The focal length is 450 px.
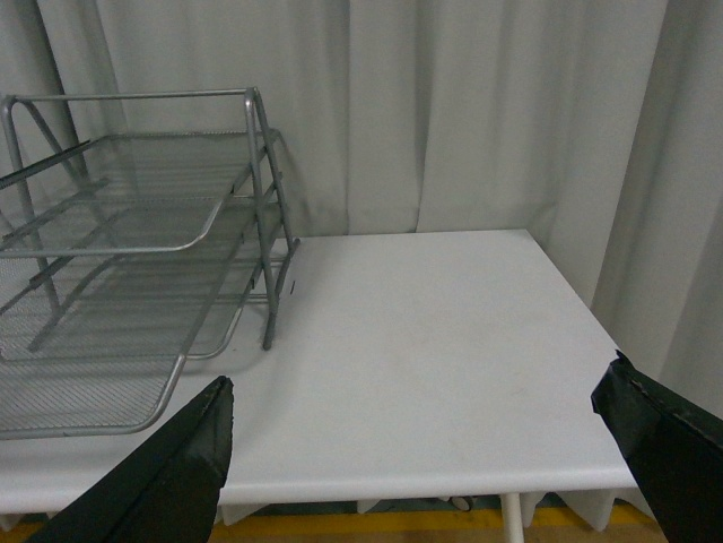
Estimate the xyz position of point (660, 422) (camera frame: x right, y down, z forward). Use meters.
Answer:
(0.054, 0.027, 0.081)

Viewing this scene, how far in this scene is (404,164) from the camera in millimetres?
694

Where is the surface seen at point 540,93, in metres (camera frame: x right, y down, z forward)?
(0.256, -0.264, 0.642)

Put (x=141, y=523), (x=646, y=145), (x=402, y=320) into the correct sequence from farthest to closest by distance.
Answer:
1. (x=646, y=145)
2. (x=402, y=320)
3. (x=141, y=523)

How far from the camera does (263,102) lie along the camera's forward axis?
64.4cm

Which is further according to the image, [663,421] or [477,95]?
[477,95]

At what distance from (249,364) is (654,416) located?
46.0 cm

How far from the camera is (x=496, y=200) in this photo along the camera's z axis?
734 mm

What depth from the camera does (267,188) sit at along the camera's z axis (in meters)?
0.616

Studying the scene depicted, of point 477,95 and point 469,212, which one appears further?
point 469,212

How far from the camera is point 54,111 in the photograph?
639mm

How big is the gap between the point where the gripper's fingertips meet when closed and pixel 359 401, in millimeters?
363

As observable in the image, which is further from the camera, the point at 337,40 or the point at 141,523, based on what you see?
the point at 337,40

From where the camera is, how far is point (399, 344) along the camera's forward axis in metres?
0.524

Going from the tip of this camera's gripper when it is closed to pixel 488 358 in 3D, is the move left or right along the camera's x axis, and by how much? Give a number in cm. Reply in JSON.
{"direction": "right", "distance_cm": 13.2}

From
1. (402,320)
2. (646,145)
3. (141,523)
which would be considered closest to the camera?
(141,523)

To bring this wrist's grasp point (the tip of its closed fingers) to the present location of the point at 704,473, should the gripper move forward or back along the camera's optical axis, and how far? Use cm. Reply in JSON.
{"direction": "back", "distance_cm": 2.7}

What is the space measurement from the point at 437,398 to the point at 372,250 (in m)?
0.324

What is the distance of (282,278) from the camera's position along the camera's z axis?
63.5 centimetres

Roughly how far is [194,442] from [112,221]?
502 mm

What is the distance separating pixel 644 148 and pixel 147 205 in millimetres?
725

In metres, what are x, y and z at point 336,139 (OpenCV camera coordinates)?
(-0.039, -0.206, 0.677)

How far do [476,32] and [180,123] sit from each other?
43.5 centimetres

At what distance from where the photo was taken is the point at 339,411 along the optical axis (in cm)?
44.0

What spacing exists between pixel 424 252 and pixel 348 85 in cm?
27.1

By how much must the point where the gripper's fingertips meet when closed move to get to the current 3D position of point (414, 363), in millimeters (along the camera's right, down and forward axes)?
(49, 73, 394)

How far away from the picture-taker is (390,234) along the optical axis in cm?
76.7
